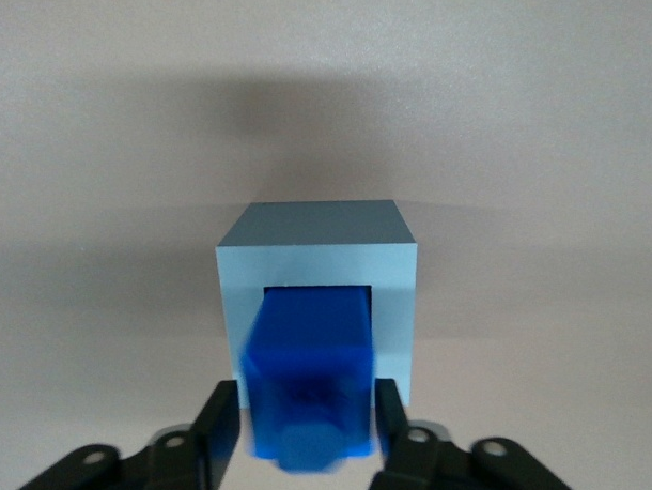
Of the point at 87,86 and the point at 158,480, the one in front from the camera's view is the point at 158,480.
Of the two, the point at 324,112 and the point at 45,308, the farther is the point at 45,308.
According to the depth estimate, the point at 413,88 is 23.8 cm from the camera.
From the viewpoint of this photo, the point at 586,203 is 25.8 cm away.
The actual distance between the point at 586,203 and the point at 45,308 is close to 37.0 cm.
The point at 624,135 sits 24.4 cm from the camera.
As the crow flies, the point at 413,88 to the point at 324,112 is 5.4 cm.
